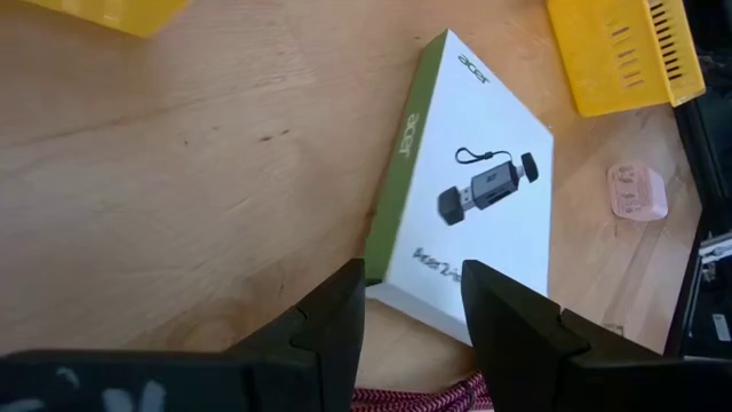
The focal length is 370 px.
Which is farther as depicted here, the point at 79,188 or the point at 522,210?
the point at 522,210

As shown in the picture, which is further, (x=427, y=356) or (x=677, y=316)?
(x=677, y=316)

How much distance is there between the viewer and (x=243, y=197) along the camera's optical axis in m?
0.10

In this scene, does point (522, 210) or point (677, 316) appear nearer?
point (522, 210)

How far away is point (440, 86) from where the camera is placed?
0.15 metres

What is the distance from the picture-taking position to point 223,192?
3.91 inches

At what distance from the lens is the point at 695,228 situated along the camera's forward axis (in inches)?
19.19

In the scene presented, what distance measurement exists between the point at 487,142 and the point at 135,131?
12.6 centimetres

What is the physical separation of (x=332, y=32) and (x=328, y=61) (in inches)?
0.48

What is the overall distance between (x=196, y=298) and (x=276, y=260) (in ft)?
0.08

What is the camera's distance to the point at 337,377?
0.234 ft

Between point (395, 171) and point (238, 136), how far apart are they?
0.183 feet

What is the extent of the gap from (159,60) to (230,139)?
2.6 cm

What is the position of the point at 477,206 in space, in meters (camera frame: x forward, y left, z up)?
(0.141, -0.041, 0.001)

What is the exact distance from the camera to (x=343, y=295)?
0.08 metres

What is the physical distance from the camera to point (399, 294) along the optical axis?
0.373 ft

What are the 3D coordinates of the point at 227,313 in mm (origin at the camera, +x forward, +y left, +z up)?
(95, 37, -27)

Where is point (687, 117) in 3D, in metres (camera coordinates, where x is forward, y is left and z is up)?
(0.505, -0.439, 0.127)

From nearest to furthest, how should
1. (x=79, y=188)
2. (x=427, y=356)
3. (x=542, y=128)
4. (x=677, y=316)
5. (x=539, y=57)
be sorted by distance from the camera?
(x=79, y=188) < (x=427, y=356) < (x=542, y=128) < (x=539, y=57) < (x=677, y=316)

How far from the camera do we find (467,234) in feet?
0.44

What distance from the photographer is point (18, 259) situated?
0.07m

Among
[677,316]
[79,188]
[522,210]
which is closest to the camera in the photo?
[79,188]

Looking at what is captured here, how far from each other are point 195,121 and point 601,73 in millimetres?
266
